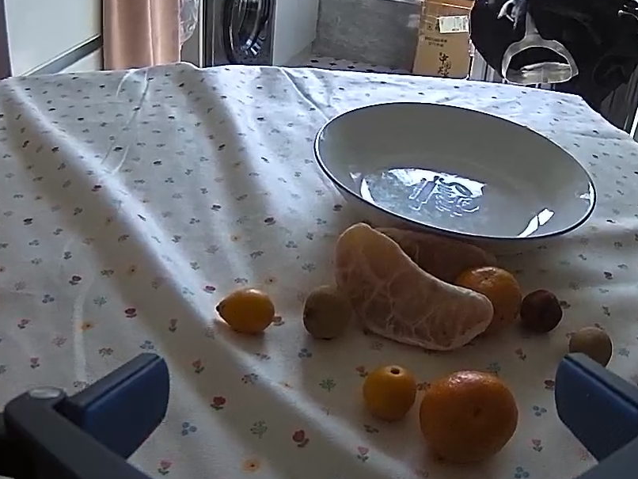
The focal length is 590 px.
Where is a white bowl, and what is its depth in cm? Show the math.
Pixel: (434, 167)
Edges: (315, 143), (594, 199)
Size in the image = √((594 - 315)² + (199 - 143)²) = 285 px
True size ≈ 20.8 cm
Distance = focal length × true size / size in the image = 590 × 20.8 / 285 = 43.1 cm
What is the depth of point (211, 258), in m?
0.361
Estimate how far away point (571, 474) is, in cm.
25.0
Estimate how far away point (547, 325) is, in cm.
32.9
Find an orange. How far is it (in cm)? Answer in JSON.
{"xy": [465, 410], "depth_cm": 24.3}
